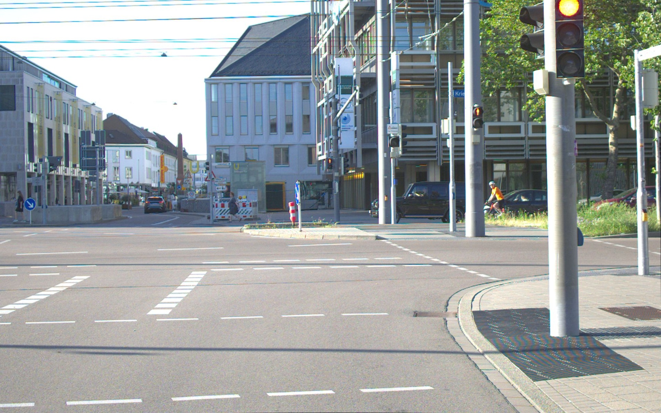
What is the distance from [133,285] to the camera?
17.7 m

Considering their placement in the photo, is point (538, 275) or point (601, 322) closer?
point (601, 322)

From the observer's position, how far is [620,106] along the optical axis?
241ft

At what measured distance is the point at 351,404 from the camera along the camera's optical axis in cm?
819

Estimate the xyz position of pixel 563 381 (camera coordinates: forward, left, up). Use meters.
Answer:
(9.00, -1.80, -1.36)

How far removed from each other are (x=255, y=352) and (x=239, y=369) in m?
0.95

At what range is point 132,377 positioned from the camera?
9325mm

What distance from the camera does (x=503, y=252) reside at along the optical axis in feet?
80.3

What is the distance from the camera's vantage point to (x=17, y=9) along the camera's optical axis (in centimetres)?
3370

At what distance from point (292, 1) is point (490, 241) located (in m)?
10.5

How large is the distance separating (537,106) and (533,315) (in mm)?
50051

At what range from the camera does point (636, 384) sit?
8693 mm

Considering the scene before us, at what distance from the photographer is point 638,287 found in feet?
54.3

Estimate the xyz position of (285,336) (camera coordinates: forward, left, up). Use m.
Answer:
(11.63, 0.42, -1.32)

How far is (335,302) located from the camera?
589 inches

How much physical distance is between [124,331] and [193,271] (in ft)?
27.3

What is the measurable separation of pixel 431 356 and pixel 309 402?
2.34 meters

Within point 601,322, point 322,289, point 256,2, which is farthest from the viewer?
point 256,2

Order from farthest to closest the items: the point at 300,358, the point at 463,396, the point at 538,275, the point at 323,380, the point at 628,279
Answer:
1. the point at 538,275
2. the point at 628,279
3. the point at 300,358
4. the point at 323,380
5. the point at 463,396

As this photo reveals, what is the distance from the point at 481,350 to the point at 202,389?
10.7ft

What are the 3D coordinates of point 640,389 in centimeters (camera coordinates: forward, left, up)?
(851, -225, -134)

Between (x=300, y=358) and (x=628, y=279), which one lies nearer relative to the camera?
(x=300, y=358)

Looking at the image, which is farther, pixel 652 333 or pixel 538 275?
pixel 538 275
